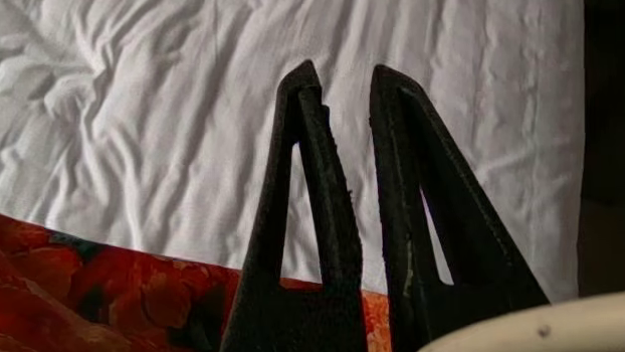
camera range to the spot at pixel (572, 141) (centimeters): 85.5
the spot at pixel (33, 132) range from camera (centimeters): 69.2
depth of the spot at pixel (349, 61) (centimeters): 82.2
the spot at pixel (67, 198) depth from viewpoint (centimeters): 66.7
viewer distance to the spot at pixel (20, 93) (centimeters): 71.1
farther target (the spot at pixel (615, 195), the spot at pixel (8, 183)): spot at pixel (615, 195)
